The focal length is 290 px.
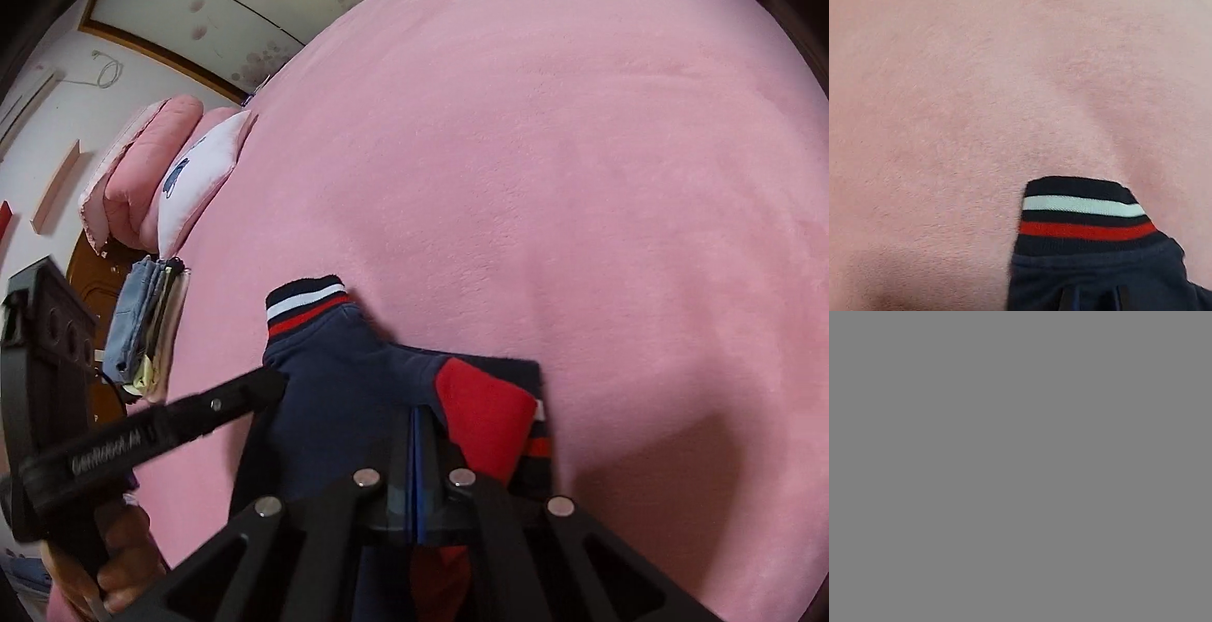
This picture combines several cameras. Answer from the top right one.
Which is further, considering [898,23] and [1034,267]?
[898,23]

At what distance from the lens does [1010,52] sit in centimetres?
20.2

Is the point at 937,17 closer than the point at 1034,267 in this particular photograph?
No

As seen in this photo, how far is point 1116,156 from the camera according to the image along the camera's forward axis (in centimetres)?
17.6

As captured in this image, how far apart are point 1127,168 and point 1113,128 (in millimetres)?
30

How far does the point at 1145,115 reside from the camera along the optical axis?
195 millimetres

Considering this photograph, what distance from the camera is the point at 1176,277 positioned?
0.136m

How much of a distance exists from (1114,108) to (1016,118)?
0.233 feet

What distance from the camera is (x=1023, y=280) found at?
13.2 cm

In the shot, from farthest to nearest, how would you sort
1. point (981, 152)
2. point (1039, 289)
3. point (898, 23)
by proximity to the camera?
point (898, 23), point (981, 152), point (1039, 289)

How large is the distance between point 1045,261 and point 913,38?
189 mm

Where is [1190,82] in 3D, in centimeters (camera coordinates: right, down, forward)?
(14.9, -7.6, 22.3)

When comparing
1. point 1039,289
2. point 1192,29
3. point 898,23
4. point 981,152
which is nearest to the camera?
point 1039,289

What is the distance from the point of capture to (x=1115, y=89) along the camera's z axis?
201mm

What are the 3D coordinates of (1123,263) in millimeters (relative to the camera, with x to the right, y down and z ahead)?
(53, 56, 134)

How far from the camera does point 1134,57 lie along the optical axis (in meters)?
0.222

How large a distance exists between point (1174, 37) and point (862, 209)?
1.007ft

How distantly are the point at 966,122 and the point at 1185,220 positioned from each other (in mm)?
155

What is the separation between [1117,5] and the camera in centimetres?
25.6

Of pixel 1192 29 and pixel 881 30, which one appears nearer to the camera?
pixel 881 30

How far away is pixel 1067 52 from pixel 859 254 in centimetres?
19.4

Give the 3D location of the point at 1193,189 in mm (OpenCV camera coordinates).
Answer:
(122, 20, 174)

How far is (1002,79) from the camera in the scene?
189 mm
